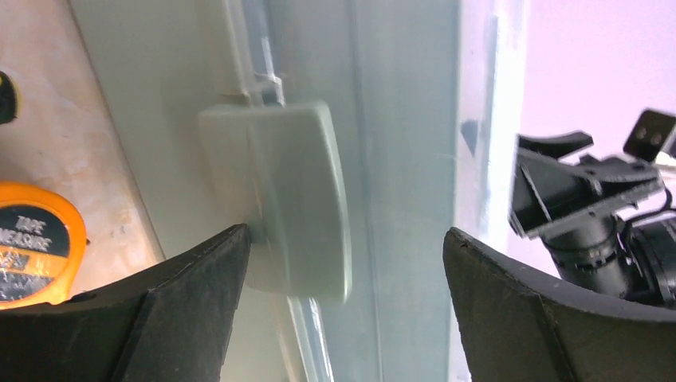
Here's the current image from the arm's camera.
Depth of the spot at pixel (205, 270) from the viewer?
103 mm.
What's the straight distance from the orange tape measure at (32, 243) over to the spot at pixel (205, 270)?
105 mm.
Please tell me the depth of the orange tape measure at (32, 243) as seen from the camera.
149 mm.
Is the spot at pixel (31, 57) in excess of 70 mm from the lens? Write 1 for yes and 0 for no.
1
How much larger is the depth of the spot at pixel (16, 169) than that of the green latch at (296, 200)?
27 mm.
